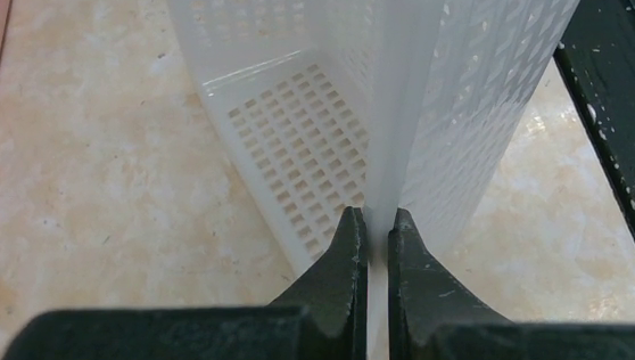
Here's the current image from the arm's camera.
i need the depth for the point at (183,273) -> 36.9 centimeters
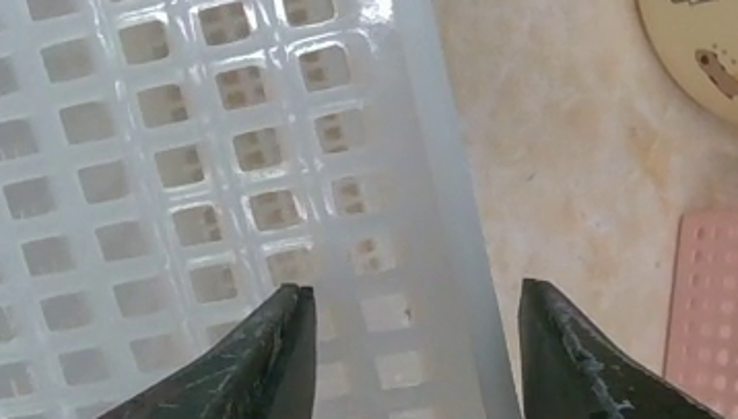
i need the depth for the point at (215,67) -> 15.5 centimeters
